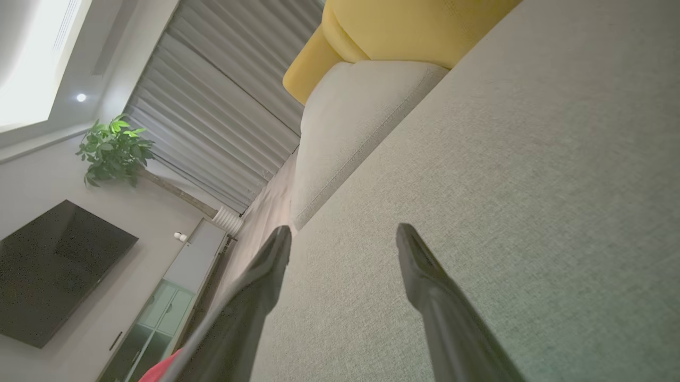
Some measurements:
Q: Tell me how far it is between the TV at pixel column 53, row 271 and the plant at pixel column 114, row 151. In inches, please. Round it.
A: 56 in
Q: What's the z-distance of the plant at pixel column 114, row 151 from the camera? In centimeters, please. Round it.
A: 277 cm
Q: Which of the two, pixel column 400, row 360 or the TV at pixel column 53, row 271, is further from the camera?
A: the TV at pixel column 53, row 271
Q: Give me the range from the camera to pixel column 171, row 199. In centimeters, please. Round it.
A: 343 cm
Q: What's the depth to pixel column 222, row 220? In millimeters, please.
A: 3408 mm
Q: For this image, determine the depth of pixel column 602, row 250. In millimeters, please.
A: 129 mm
